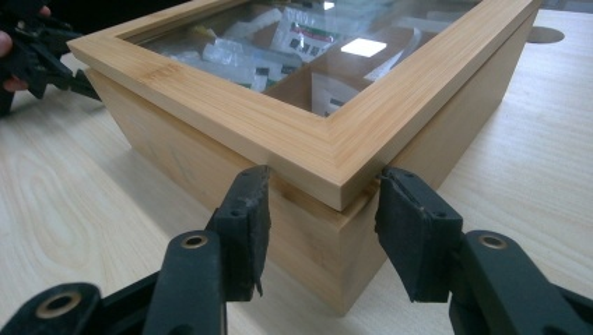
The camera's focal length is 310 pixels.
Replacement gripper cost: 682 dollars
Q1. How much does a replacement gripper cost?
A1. 682 dollars

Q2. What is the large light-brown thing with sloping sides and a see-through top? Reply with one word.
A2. Box

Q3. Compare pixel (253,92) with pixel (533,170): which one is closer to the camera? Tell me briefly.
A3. The nearer one is pixel (253,92).

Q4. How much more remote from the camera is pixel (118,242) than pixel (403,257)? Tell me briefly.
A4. by 0.120 meters

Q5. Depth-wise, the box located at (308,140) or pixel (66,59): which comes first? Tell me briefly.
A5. Should be the box located at (308,140).

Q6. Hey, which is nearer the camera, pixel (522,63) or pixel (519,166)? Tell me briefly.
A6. Pretty sure it's pixel (519,166).

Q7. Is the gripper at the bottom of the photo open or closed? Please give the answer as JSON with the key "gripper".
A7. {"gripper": "open"}

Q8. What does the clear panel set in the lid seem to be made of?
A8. Glass or clear plastic

